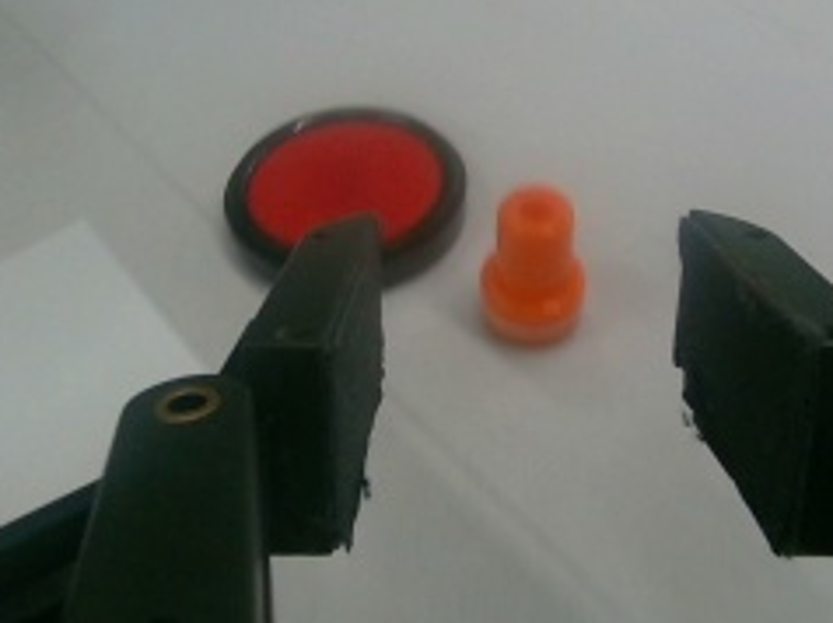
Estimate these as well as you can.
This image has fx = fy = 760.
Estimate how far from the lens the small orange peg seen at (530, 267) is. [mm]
180 millimeters from the camera.
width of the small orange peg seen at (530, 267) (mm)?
24 millimeters wide.
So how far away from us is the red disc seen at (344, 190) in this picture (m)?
Somewhere near 0.217 meters.
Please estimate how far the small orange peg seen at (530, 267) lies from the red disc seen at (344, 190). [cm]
Straight line: 6.5 centimeters.
